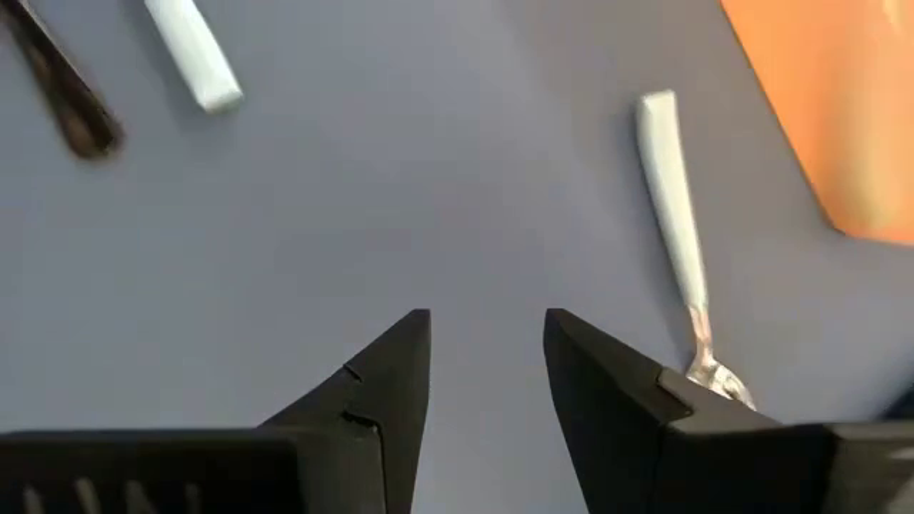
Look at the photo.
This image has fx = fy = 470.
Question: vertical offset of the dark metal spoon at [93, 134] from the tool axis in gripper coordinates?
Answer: Move 39 millimeters up.

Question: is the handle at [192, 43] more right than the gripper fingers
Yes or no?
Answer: no

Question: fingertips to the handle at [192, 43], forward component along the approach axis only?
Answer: Roughly 78 millimeters ahead of the tips.

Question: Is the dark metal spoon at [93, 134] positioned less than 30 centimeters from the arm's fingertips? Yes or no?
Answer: yes

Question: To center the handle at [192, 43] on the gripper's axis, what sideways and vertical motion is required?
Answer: The gripper should go 101 millimeters left and 69 millimeters up.

